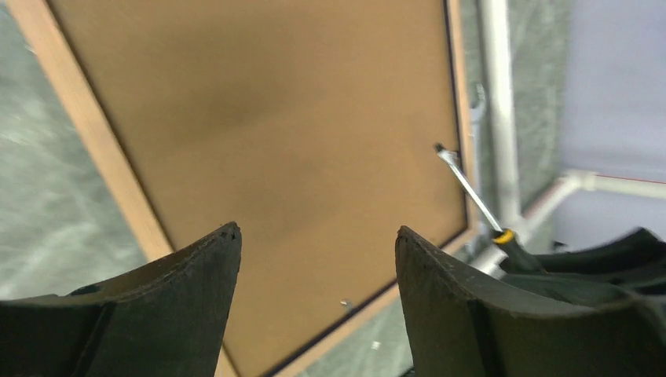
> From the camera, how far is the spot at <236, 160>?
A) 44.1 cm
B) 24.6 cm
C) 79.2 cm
B
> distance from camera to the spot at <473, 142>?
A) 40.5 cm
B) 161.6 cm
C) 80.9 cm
A
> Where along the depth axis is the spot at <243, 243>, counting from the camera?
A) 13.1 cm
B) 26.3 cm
B
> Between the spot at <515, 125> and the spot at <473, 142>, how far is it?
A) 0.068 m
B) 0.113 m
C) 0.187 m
B
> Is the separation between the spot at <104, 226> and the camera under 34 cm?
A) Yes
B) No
A
